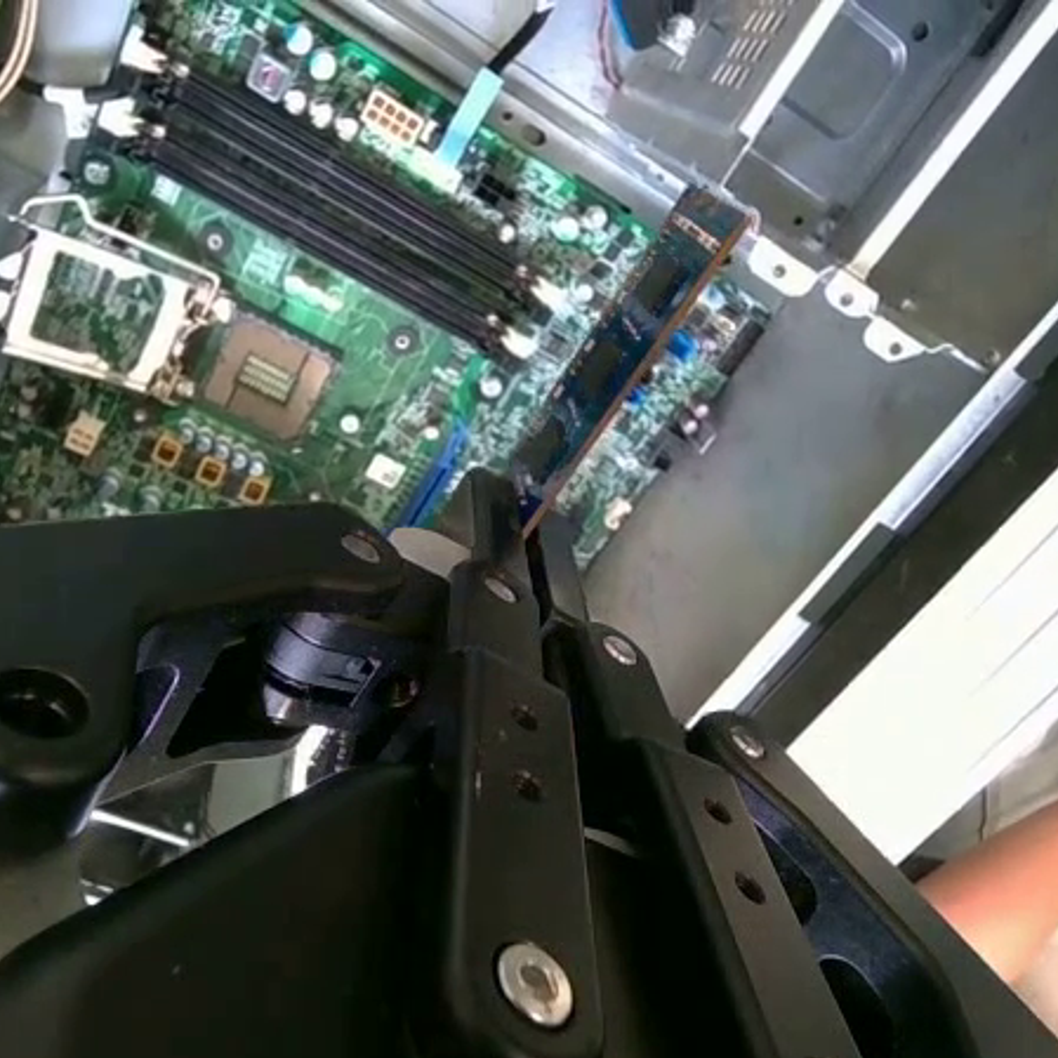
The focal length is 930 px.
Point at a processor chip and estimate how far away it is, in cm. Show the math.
Location: (269, 375)
Edge pixels: (219, 351), (316, 400)
Apparent span = sqrt((316 - 219)^2 + (400 - 351)^2) = 109 px
Real span ≈ 4.0 cm
Depth = focal length * real span / apparent span = 930 * 4.0 / 109 = 34.1 cm
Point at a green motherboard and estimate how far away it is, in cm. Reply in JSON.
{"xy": [333, 394], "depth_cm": 36.1}
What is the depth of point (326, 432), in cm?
36.8
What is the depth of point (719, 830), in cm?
8.8
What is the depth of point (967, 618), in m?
0.459
